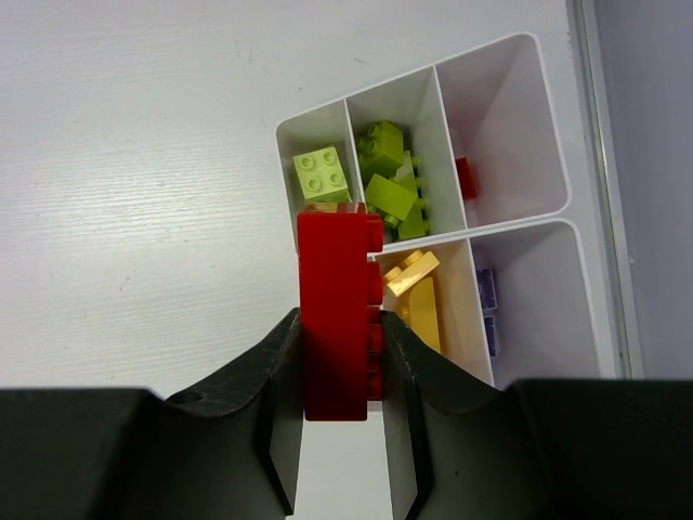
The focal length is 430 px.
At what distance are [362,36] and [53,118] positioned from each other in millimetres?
259

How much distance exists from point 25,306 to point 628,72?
1.723ft

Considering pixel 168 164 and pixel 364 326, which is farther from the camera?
pixel 168 164

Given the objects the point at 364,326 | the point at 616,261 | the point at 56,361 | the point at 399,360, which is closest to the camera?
the point at 399,360

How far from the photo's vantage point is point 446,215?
0.256m

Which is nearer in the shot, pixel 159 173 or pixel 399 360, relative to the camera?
pixel 399 360

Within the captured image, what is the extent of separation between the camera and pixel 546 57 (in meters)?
0.347

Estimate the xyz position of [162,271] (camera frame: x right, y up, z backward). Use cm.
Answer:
(-14.2, -1.0, -33.6)

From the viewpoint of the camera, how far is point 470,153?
1.063 ft

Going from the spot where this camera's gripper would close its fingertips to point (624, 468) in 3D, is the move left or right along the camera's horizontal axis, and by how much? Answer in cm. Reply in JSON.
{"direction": "right", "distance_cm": 1.9}

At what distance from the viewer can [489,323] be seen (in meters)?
0.312

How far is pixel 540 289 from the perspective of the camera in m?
0.247

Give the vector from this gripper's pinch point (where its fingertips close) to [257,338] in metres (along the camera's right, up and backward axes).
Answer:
(-0.067, -0.042, -0.186)

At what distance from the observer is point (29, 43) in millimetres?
344

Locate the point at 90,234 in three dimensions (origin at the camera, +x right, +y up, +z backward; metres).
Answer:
(-0.201, 0.019, -0.337)

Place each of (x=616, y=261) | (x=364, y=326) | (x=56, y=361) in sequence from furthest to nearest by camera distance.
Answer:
(x=616, y=261) > (x=56, y=361) > (x=364, y=326)

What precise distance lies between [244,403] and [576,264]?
194mm

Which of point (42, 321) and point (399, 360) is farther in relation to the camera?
point (42, 321)

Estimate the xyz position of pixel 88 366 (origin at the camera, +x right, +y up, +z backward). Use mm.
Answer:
(-200, -85, -332)

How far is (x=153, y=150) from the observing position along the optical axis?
34.1 centimetres

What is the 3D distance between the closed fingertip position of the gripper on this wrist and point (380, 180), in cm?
14.5

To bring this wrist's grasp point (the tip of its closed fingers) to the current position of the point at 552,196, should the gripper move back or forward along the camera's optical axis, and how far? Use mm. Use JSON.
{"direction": "forward", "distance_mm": 69}

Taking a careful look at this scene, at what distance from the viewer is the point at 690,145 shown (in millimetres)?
305

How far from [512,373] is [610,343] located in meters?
0.103

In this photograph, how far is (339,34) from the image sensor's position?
347 millimetres

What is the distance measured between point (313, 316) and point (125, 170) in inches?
11.39

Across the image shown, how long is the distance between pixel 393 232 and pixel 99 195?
9.29 inches
